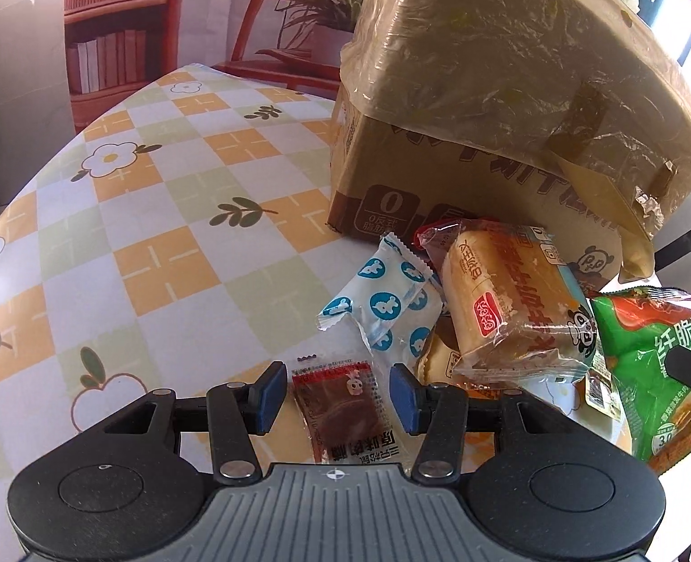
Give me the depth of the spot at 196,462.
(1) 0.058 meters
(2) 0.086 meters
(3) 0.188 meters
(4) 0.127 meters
(4) 0.127 meters
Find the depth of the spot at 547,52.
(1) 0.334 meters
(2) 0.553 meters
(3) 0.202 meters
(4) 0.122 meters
(4) 0.122 meters
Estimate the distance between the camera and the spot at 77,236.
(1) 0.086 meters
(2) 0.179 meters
(2) 0.179 meters
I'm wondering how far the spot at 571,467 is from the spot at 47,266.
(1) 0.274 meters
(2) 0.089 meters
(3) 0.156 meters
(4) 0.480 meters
(1) 0.274 meters
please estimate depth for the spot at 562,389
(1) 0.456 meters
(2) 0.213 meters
(2) 0.213 meters
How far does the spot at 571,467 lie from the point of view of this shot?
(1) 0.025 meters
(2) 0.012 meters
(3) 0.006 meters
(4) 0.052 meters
(4) 0.052 meters
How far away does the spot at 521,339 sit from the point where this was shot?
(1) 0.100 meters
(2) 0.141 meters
(2) 0.141 meters
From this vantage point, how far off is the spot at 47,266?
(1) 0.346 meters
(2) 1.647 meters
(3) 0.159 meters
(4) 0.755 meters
(3) 0.159 meters
